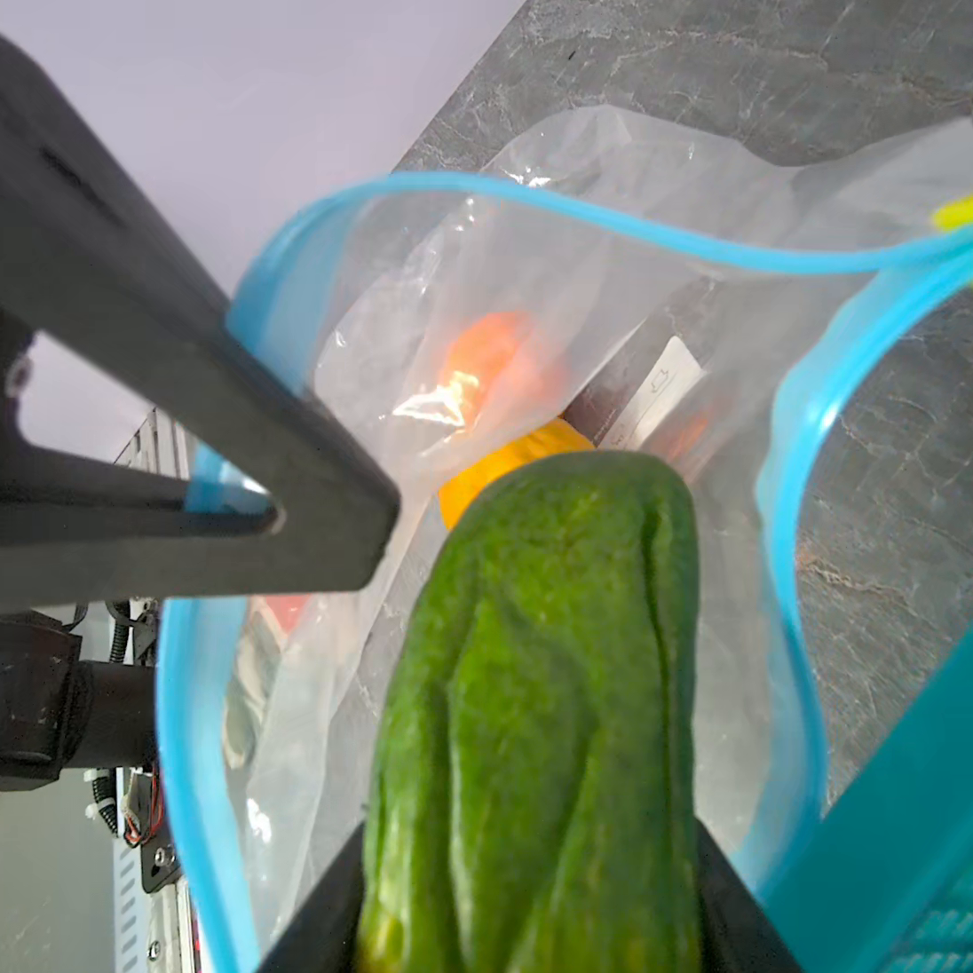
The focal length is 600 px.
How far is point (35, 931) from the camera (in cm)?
45.8
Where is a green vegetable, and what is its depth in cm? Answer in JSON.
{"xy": [541, 691], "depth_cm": 7.3}
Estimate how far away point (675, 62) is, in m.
0.327
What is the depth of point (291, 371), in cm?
8.2
